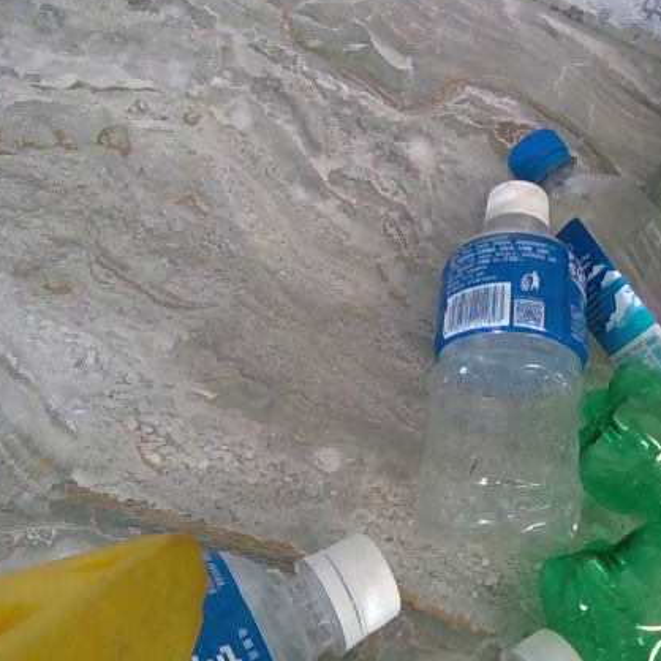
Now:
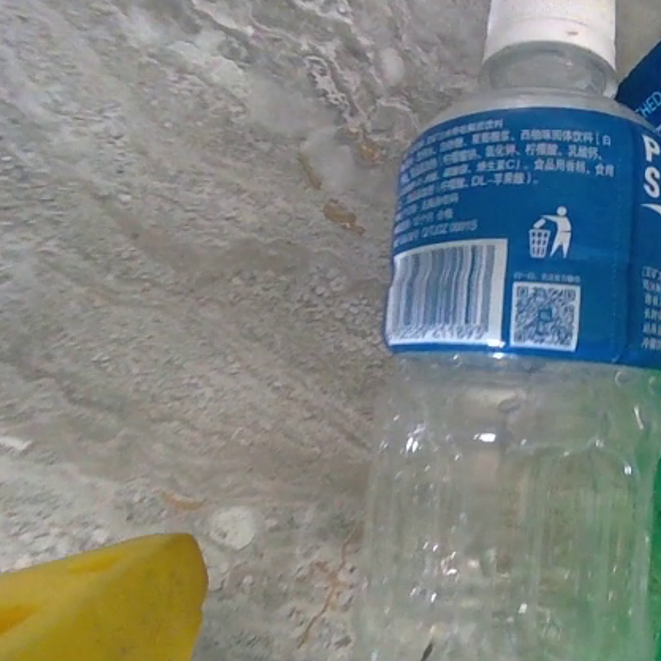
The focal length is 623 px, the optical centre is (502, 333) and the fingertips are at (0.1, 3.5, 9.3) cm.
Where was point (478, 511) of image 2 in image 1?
[497, 404]
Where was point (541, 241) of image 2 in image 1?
[526, 283]
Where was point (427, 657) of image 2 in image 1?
[474, 467]
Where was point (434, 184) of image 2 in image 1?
[473, 262]
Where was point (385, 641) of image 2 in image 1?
[443, 478]
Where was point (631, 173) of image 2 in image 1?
[563, 262]
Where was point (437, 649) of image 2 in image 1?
[477, 465]
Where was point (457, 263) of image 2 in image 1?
[487, 293]
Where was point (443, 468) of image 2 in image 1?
[478, 386]
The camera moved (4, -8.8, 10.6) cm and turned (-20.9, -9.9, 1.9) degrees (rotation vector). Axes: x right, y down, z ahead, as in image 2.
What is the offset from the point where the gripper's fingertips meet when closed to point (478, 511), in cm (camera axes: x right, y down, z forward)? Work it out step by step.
Same point in image 1: (497, 404)
Lens distortion: small
Without the rotation = (497, 404) rotated by (20.9, 9.9, -1.9) degrees = (607, 170)
Disparity in y = 170 - 511 = -341 px
Pixels from centre = 170 - 333 = -163 px
Depth = (focal length × move down - pixels from centre × move ahead) / disparity = (623 × (-8.8) - (-163) × 10.6) / (-341) = (-5482.4 - (-1727.8)) / (-341) = -3754.6 / (-341) = 11.0 cm
Right of the camera = (x - centre x) × depth / focal length = (478 - 502) × 11.0 / 623 = -0.4 cm
Down from the camera = (y - centre y) × depth / focal length = (511 - 333) × 11.0 / 623 = 3.1 cm
Offset = (right, down, depth) - fingertips = (-0.4, 3.1, 11.0) - (0.1, 3.5, 9.3) = (-0.5, -0.4, 1.7) cm
If I closed now, would that point be between the fingertips? no
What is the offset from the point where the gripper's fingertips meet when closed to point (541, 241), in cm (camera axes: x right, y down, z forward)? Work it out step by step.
Same point in image 1: (526, 283)
Lens distortion: small
Without the rotation = (526, 283) rotated by (20.9, 9.9, -1.9) degrees = (639, 28)
Disparity in y = 28 - 241 = -213 px
Pixels from centre = 28 - 333 = -305 px
Depth = (focal length × move down - pixels from centre × move ahead) / disparity = (623 × (-8.8) - (-305) × 10.6) / (-213) = (-5482.4 - (-3233)) / (-213) = -2249.4 / (-213) = 10.6 cm
Right of the camera = (x - centre x) × depth / focal length = (541 - 502) × 10.6 / 623 = 0.7 cm
Down from the camera = (y - centre y) × depth / focal length = (241 - 333) × 10.6 / 623 = -1.6 cm
Offset = (right, down, depth) - fingertips = (0.7, -1.6, 10.6) - (0.1, 3.5, 9.3) = (0.6, -5.1, 1.3) cm
If I closed now, would that point be between the fingertips? no
